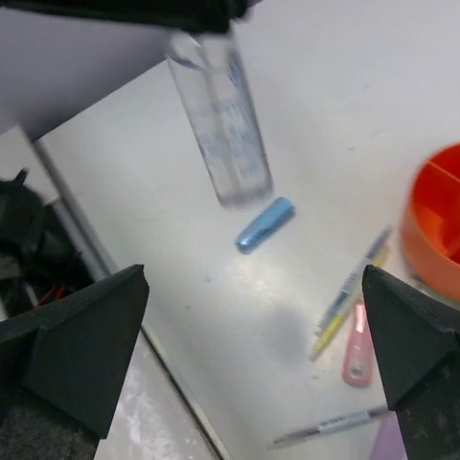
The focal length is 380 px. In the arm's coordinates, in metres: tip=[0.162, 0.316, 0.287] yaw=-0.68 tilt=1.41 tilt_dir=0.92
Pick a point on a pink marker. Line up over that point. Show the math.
Pink marker: pixel (356, 357)
Where the gripper would land: (309, 380)
Gap right in the image ≈ 0.047 m
Gap up in the image ≈ 0.018 m
Image right, in the arm's axes = (cos(yaw), sin(yaw)) = (cos(-0.68), sin(-0.68)) = (0.778, -0.629)
Image up, in the arm's axes = (-sin(yaw), cos(yaw)) = (0.629, 0.778)
Move = gap right · image right + gap up · image up = 0.047 · (0.778, -0.629) + 0.018 · (0.629, 0.778) = (0.048, -0.016) m
Goal = tip + move = (0.162, 0.316) + (0.048, -0.016) = (0.210, 0.300) m
Length of the move = √(0.048² + (-0.016)²) = 0.051 m
Lined up before the move (within 0.02 m)? 0.051 ≥ 0.02, so no
